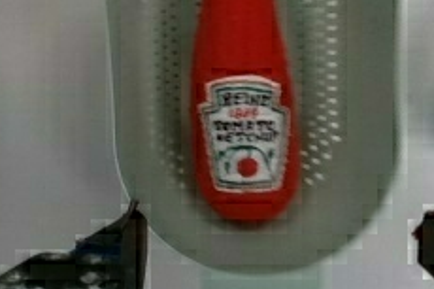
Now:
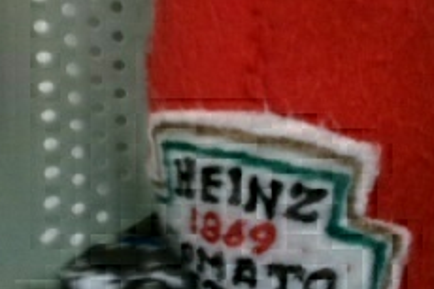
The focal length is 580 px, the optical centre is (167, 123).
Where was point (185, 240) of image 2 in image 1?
moved
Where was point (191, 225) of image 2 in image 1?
moved
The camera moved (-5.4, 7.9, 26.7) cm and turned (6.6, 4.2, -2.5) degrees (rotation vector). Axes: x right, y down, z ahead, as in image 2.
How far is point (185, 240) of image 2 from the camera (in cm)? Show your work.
Same point in image 1: it moved, so can't triangulate
Depth by eye ~ 12.5 cm
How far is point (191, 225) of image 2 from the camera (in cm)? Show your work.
Same point in image 1: it moved, so can't triangulate
Depth by eye ~ 12.3 cm
